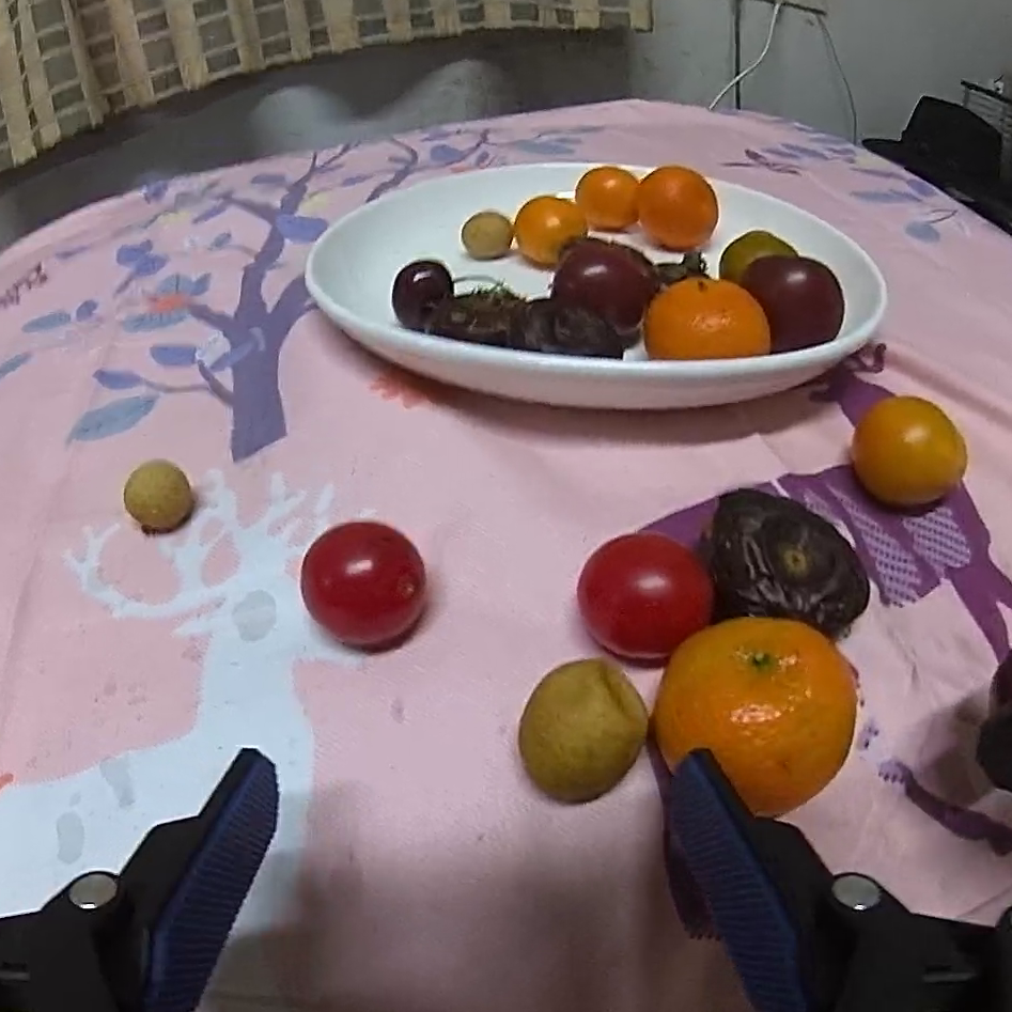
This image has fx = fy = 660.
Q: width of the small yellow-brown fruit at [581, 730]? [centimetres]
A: About 2.8 centimetres.
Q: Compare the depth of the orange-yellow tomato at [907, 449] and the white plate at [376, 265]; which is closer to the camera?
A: The orange-yellow tomato, it seems.
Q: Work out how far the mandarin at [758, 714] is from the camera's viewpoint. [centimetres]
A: I'd estimate 11.2 centimetres.
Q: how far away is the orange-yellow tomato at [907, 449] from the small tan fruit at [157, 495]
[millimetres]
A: 236 millimetres or so.
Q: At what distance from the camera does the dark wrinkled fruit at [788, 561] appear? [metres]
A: Looks like 0.143 metres.
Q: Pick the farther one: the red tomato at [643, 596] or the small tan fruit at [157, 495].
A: The small tan fruit is deeper.
